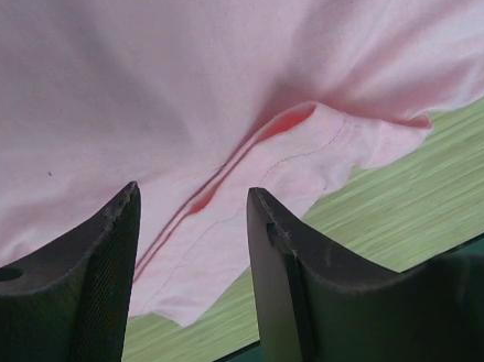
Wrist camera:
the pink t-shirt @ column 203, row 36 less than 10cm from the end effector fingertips Yes
